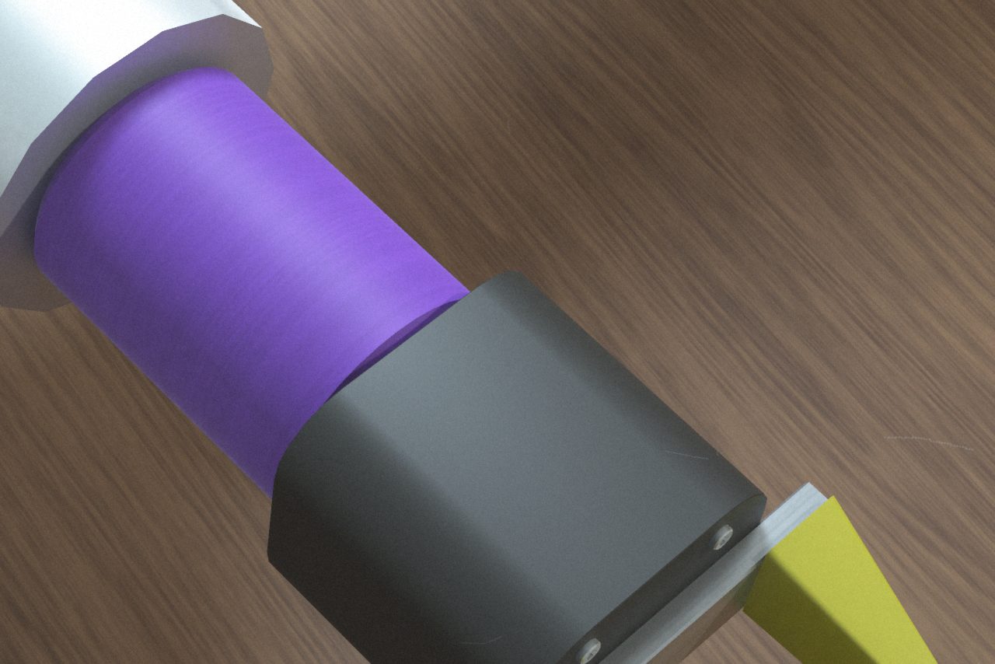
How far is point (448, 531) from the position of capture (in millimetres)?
476

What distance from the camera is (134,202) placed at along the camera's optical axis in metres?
0.513

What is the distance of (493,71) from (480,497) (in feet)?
0.823

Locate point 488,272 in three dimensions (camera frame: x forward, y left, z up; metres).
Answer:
(0.674, 0.002, 0.015)

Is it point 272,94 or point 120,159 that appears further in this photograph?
point 272,94

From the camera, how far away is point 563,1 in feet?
2.380

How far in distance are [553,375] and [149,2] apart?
0.107 metres

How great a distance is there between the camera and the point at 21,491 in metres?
0.637

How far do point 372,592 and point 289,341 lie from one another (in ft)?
0.158

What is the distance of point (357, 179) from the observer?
691 mm

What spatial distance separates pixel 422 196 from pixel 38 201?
0.176 meters

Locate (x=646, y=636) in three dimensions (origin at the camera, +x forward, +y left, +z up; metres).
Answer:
(0.491, -0.027, -0.054)

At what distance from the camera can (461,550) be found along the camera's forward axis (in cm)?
47.5

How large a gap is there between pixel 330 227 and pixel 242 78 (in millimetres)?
57

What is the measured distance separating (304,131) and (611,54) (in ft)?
0.272

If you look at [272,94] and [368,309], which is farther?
[272,94]

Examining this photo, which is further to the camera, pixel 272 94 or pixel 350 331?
pixel 272 94

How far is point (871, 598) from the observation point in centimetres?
49.9

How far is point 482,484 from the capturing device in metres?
0.481

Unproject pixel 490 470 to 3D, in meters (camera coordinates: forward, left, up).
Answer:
(0.483, 0.001, -0.024)

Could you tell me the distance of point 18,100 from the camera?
512mm
